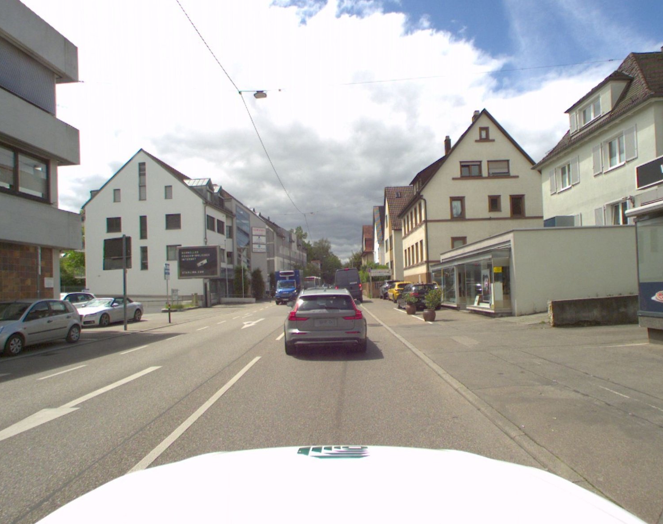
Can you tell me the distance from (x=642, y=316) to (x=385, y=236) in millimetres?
46163

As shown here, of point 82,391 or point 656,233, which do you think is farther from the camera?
point 656,233

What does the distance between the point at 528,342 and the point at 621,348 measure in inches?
72.5

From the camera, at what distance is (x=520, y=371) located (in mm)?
6874

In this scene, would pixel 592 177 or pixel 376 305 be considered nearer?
pixel 592 177

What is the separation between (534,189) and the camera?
31116mm

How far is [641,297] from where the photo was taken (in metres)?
9.15

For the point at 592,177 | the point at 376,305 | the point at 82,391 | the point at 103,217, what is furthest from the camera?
the point at 103,217

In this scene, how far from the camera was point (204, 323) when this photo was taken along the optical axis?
2048cm

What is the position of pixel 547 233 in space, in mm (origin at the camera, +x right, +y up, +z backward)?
(7715, 991, -15606)

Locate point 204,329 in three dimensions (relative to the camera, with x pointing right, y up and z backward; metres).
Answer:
(-4.93, -2.61, -16.56)

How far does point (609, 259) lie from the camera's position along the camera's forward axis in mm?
15494

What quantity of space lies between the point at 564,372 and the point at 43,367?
10169mm

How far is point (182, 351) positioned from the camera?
10295 mm

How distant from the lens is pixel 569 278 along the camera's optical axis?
1547 cm

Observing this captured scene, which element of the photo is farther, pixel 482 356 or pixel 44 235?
pixel 44 235

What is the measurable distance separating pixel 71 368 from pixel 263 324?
938 centimetres

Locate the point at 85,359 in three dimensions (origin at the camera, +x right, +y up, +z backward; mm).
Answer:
(-5892, -2304, -10148)

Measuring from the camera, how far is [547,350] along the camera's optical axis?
342 inches

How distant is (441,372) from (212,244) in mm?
42756

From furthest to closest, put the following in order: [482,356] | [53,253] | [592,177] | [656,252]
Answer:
[592,177] → [53,253] → [656,252] → [482,356]

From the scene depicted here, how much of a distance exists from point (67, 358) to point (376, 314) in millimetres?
14011

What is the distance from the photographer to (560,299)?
12677 mm
